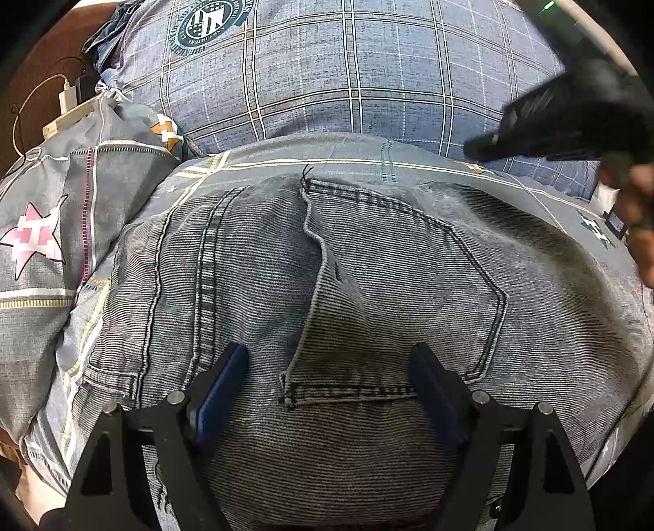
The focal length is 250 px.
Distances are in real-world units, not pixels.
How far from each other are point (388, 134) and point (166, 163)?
0.348 meters

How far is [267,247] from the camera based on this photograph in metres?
0.108

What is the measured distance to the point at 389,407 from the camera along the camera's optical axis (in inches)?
3.67

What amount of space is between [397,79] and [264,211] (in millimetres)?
348

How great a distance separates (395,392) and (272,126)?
386mm

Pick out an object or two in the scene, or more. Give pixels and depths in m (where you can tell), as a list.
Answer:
- patterned bedsheet [53, 196]
- pants [327, 286]: 0.099 m

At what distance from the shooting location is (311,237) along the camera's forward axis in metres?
0.108

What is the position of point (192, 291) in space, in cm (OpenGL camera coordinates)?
(-6.1, -0.6, -10.4)

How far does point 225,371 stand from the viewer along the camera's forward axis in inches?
3.25

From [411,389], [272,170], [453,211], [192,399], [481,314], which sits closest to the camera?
[192,399]

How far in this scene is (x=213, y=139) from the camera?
34.0cm

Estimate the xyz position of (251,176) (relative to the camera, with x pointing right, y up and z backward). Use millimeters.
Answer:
(-81, 113, -252)

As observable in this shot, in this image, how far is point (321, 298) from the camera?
9.7 cm

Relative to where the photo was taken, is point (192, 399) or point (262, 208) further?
point (262, 208)

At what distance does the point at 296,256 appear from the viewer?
4.22 inches

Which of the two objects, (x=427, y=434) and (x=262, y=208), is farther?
(x=262, y=208)

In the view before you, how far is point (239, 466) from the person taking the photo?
7.1 cm

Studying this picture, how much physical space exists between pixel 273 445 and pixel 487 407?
0.251 ft
